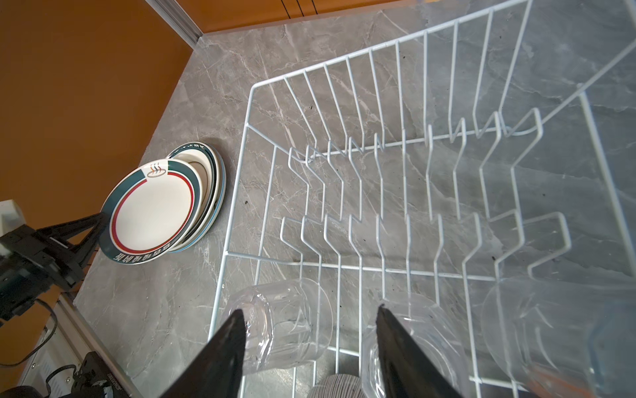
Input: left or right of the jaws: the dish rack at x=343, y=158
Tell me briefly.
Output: The dish rack at x=343, y=158? right.
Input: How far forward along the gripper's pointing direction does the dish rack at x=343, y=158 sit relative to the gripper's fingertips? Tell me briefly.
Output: About 0.261m.
